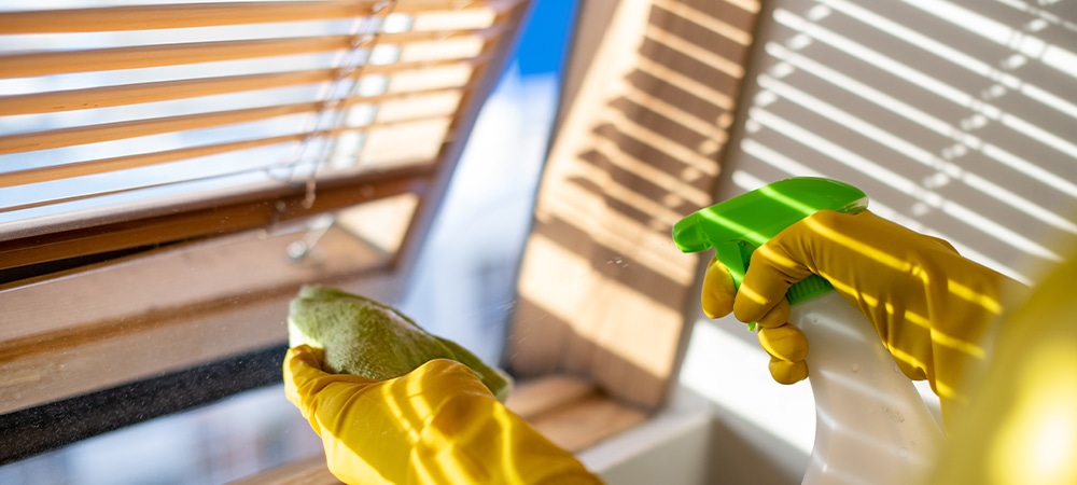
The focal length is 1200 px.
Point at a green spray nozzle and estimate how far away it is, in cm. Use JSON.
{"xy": [766, 222], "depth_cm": 65.6}
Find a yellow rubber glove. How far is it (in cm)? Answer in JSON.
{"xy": [880, 287], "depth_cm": 61.7}
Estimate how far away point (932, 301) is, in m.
0.595
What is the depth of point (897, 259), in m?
0.612
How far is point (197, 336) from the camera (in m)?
0.774
